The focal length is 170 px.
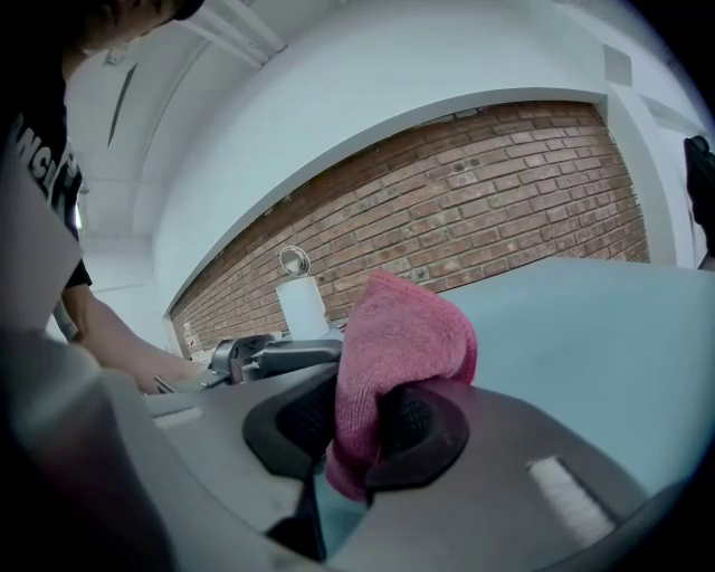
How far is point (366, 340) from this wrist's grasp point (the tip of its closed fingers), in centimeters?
2.6

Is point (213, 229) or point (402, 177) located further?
point (213, 229)

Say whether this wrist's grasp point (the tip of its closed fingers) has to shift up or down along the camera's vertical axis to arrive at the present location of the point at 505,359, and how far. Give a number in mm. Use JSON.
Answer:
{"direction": "down", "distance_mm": 43}

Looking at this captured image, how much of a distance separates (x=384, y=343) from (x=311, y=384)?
1.77 inches

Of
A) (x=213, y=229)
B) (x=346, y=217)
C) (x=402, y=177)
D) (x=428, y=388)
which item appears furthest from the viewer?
(x=213, y=229)

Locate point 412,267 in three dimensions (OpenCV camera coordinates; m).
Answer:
(0.203, -0.056, 0.626)

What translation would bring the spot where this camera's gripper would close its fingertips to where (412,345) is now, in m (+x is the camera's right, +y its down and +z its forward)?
(0.036, -0.018, -0.020)

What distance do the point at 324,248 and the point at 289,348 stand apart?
0.660m

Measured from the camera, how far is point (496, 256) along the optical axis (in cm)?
51.2

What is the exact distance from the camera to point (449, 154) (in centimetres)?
51.7

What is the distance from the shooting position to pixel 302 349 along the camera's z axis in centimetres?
12.4

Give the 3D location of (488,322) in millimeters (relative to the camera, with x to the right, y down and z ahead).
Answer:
(237, 74, 263)

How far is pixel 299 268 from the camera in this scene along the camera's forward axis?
0.638 m

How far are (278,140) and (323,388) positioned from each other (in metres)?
0.979

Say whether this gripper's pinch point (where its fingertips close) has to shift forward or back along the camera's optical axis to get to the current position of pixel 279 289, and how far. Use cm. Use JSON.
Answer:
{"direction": "forward", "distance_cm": 43.5}

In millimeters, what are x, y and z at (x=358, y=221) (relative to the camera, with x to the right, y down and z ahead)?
(-6, -251, 680)

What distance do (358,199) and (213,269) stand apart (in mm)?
1299

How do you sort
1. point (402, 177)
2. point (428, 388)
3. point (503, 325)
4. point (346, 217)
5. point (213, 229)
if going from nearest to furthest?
point (428, 388) < point (503, 325) < point (402, 177) < point (346, 217) < point (213, 229)

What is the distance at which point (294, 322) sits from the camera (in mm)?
542

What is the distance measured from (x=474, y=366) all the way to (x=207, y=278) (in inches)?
71.03

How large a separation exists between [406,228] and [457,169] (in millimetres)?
311

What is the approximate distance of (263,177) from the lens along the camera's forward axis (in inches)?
26.39

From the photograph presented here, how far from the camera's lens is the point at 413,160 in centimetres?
56.9

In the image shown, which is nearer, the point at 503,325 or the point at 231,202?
the point at 503,325

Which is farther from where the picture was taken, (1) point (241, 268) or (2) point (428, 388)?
(1) point (241, 268)

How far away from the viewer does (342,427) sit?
82 mm

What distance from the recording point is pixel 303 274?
64.4cm
